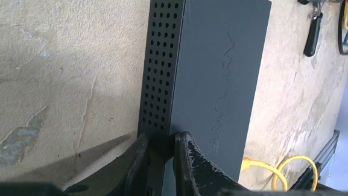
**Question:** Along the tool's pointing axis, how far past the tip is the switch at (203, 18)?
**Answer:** 43 millimetres

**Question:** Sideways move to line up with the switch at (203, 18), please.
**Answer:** Right 21 millimetres

